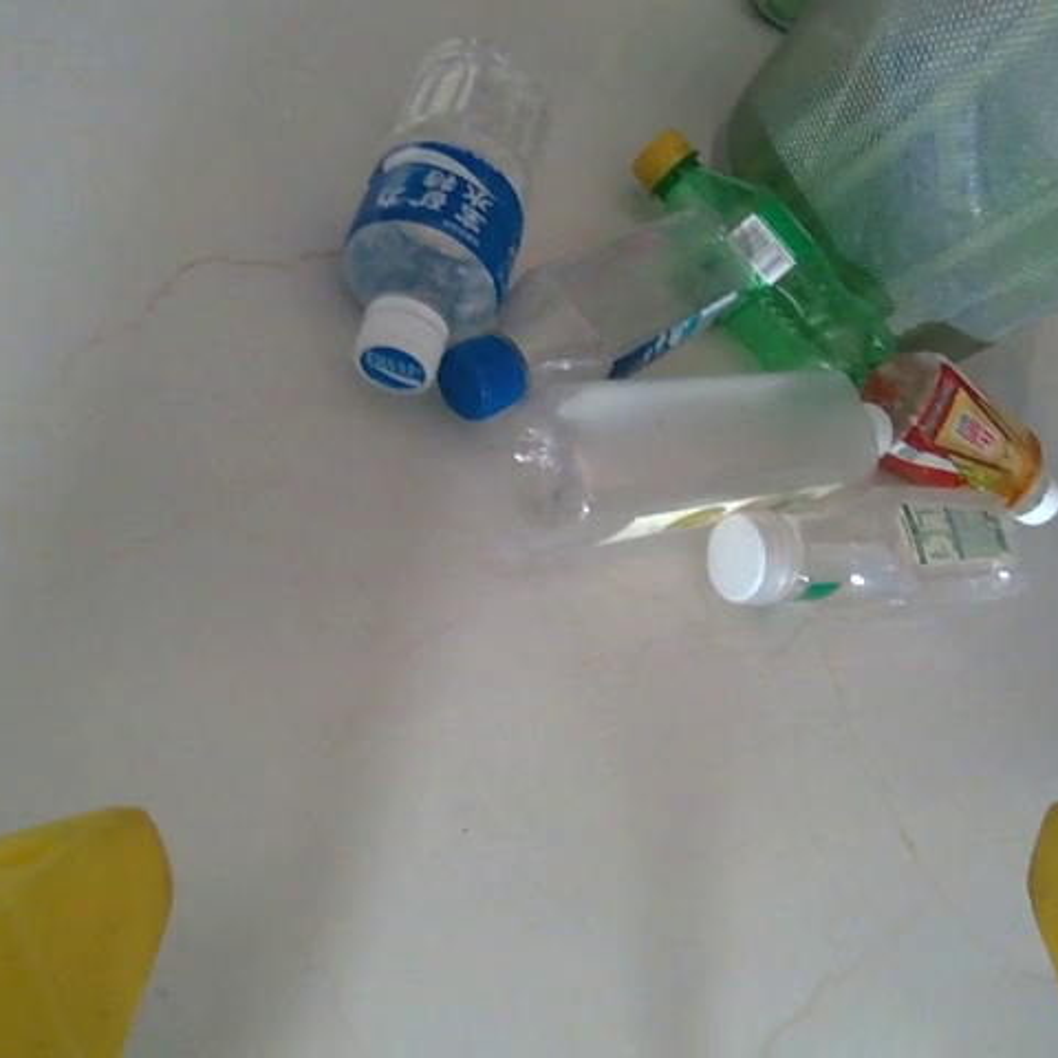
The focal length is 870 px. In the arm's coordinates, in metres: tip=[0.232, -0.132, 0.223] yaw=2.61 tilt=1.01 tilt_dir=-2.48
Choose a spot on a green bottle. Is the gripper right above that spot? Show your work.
Green bottle: at (768, 274)
Spot straight below the gripper: (248, 916)
Error right in the picture: about 0.185 m
Error up in the picture: about 0.281 m
Picture right, in the arm's axes = (cos(yaw), sin(yaw)) = (cos(2.61), sin(2.61)) = (-0.862, 0.507)
Picture up, in the arm's axes = (-sin(yaw), cos(yaw)) = (-0.507, -0.862)
Move = error right * picture right + error up * picture up = 0.185 * (-0.862, 0.507) + 0.281 * (-0.507, -0.862) = (-0.302, -0.148) m
New position = tip + move = (0.232, -0.132) + (-0.302, -0.148) = (-0.070, -0.280) m
Length of the move = sqrt((-0.302)^2 + (-0.148)^2) = 0.336 m
Lined up (within 0.02 m)? 0.336 >= 0.02, so no
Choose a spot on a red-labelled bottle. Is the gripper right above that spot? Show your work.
Red-labelled bottle: at (951, 424)
Spot straight below the gripper: (248, 916)
Error right in the picture: about 0.294 m
Error up in the picture: about 0.228 m
Picture right, in the arm's axes = (cos(yaw), sin(yaw)) = (cos(2.61), sin(2.61)) = (-0.862, 0.507)
Picture up, in the arm's axes = (-sin(yaw), cos(yaw)) = (-0.507, -0.862)
Move = error right * picture right + error up * picture up = 0.294 * (-0.862, 0.507) + 0.228 * (-0.507, -0.862) = (-0.369, -0.047) m
New position = tip + move = (0.232, -0.132) + (-0.369, -0.047) = (-0.137, -0.179) m
Length of the move = sqrt((-0.369)^2 + (-0.047)^2) = 0.372 m
Lined up (within 0.02 m)? 0.372 >= 0.02, so no
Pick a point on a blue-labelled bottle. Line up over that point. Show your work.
Blue-labelled bottle: at (439, 210)
Spot straight below the gripper: (248, 916)
Error right in the picture: about 0.018 m
Error up in the picture: about 0.229 m
Picture right, in the arm's axes = (cos(yaw), sin(yaw)) = (cos(2.61), sin(2.61)) = (-0.862, 0.507)
Picture up, in the arm's axes = (-sin(yaw), cos(yaw)) = (-0.507, -0.862)
Move = error right * picture right + error up * picture up = 0.018 * (-0.862, 0.507) + 0.229 * (-0.507, -0.862) = (-0.132, -0.188) m
New position = tip + move = (0.232, -0.132) + (-0.132, -0.188) = (0.100, -0.320) m
Length of the move = sqrt((-0.132)^2 + (-0.188)^2) = 0.230 m
Already lined up (within 0.02 m)? 0.230 >= 0.02, so no
